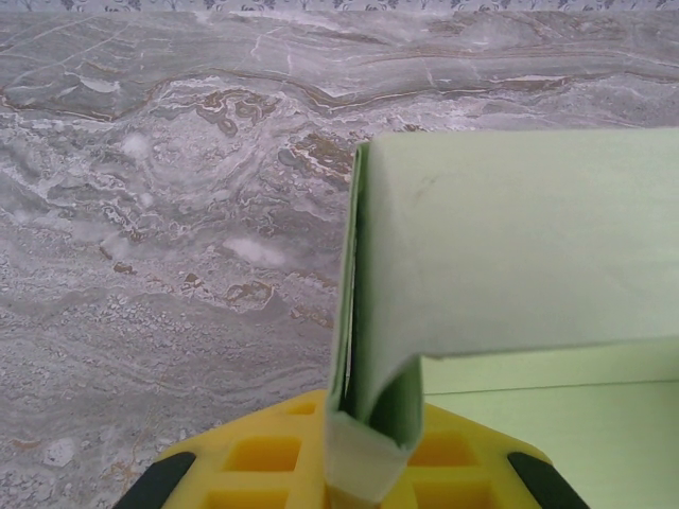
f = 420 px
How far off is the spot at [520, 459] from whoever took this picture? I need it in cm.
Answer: 6.1
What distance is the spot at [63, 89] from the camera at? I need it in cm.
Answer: 27.7
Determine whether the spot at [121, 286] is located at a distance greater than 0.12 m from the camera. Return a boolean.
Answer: true
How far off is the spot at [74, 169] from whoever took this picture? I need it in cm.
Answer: 23.8
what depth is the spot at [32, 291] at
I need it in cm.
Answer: 19.3
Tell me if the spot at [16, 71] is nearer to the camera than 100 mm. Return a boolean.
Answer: false
